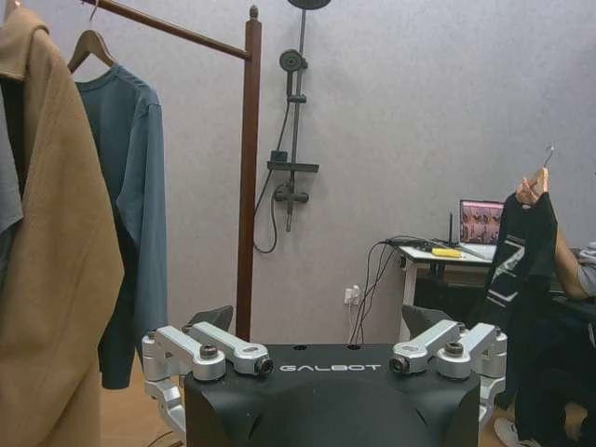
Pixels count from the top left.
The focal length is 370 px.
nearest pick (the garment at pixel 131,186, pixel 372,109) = the garment at pixel 131,186
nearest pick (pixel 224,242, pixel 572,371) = pixel 572,371
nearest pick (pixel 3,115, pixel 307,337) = pixel 3,115
